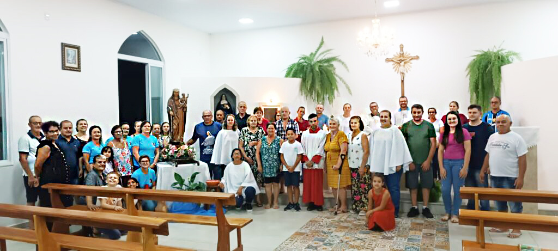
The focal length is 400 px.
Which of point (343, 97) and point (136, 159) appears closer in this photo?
point (136, 159)

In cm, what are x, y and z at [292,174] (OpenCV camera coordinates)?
(20, 74, 609)

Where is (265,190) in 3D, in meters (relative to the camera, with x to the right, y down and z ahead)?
(-0.22, 1.04, 6.50)

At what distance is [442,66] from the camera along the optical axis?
8.53m

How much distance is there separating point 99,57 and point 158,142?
214 cm

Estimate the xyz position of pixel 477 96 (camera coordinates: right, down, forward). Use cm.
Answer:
(389, -57, 795)

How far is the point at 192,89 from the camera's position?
889cm

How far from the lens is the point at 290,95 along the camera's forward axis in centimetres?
920

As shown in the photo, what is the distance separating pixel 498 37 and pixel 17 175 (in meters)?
8.74

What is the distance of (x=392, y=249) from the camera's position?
4.17 m

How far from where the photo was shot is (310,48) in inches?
377

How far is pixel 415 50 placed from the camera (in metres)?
8.72

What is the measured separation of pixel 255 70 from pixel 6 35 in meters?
5.56

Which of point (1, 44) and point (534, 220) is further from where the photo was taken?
point (1, 44)

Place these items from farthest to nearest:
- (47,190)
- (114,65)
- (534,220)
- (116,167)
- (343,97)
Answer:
(343,97) → (114,65) → (116,167) → (47,190) → (534,220)

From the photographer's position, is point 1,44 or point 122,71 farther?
point 122,71

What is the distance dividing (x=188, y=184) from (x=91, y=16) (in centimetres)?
355

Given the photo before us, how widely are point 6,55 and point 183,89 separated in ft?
12.3

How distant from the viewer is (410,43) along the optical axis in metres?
8.75

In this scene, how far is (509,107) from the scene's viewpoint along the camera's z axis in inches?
268

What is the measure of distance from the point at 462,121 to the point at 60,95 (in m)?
6.39

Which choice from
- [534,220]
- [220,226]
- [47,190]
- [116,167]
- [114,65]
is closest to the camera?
[534,220]

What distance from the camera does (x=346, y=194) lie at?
589 cm
